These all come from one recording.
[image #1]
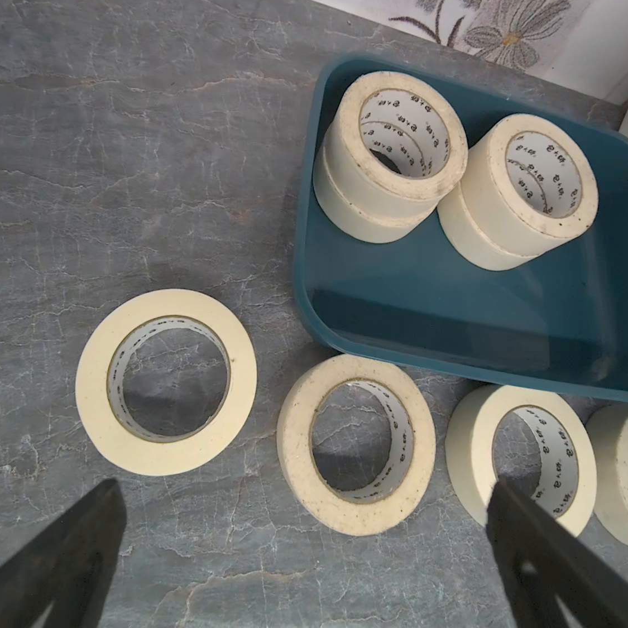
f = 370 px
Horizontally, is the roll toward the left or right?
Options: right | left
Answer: left
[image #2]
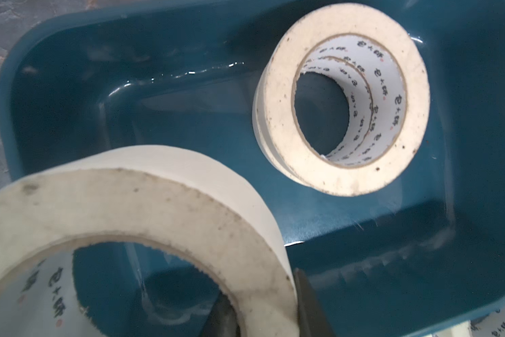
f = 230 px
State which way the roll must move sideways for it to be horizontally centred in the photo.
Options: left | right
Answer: left
